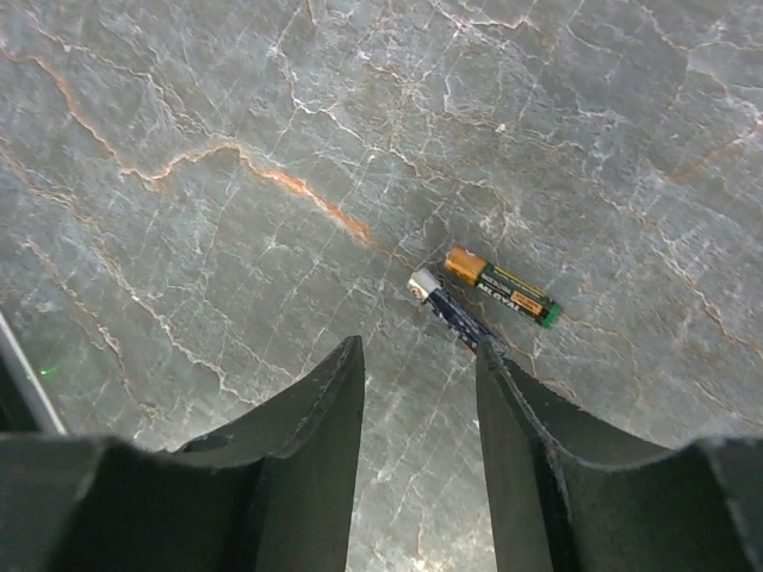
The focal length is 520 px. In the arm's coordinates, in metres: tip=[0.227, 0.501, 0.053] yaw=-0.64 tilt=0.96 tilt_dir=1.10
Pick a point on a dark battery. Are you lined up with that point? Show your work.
Dark battery: at (485, 277)
Going straight down, the gripper lands at: (447, 338)
Error right in the image ≈ 0.015 m
Error up in the image ≈ 0.022 m
Image right, in the arm's axes = (cos(yaw), sin(yaw)) = (cos(-0.64), sin(-0.64)) = (0.802, -0.597)
Image up, in the arm's axes = (-sin(yaw), cos(yaw)) = (0.597, 0.802)
Move = error right × image right + error up × image up = 0.015 × (0.802, -0.597) + 0.022 × (0.597, 0.802) = (0.025, 0.009) m
Target = tip + move = (0.227, 0.501) + (0.025, 0.009) = (0.252, 0.510) m
Length of the move = √(0.025² + 0.009²) = 0.027 m
Lined up (within 0.02 m)? 0.027 ≥ 0.02, so no
